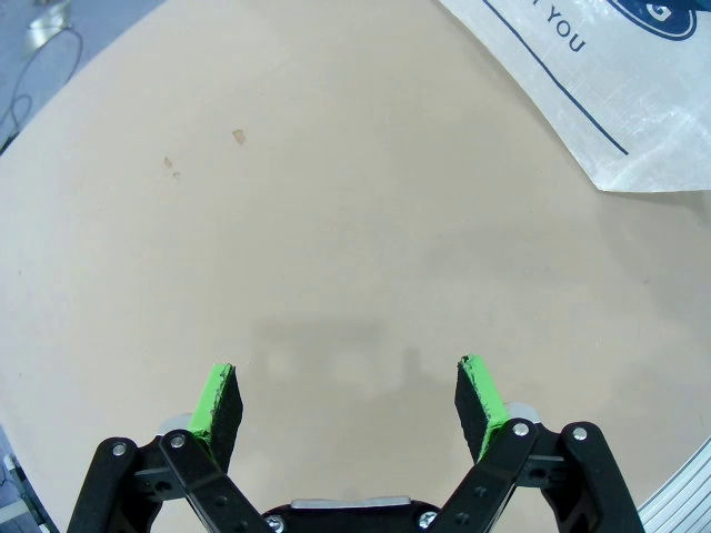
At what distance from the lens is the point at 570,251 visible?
24.8 centimetres

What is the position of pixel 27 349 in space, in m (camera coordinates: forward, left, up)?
(0.276, 0.286, -0.066)

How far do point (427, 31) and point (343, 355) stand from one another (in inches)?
9.99

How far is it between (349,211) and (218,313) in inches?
4.48

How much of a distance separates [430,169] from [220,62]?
193 millimetres

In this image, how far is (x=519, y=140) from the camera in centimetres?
25.8

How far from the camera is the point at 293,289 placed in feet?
0.870

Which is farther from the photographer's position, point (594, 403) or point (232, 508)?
point (594, 403)

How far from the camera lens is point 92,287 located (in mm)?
279

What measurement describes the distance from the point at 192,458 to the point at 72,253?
0.280m

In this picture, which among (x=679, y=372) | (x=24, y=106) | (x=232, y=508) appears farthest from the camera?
(x=24, y=106)

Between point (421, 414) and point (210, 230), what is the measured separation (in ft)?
0.630

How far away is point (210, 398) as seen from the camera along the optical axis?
0.117m

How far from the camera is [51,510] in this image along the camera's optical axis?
256 millimetres

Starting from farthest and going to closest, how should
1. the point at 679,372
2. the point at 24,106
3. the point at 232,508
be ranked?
the point at 24,106, the point at 679,372, the point at 232,508

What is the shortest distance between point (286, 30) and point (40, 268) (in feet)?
0.966

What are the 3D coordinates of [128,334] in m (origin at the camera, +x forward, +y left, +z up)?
(0.272, 0.165, -0.045)

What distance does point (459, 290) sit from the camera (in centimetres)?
25.4

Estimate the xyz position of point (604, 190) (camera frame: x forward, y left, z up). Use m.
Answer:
(0.248, -0.188, 0.062)

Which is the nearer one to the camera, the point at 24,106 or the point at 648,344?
the point at 648,344

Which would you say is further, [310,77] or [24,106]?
[24,106]

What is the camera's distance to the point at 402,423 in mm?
248

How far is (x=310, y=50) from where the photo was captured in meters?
0.283
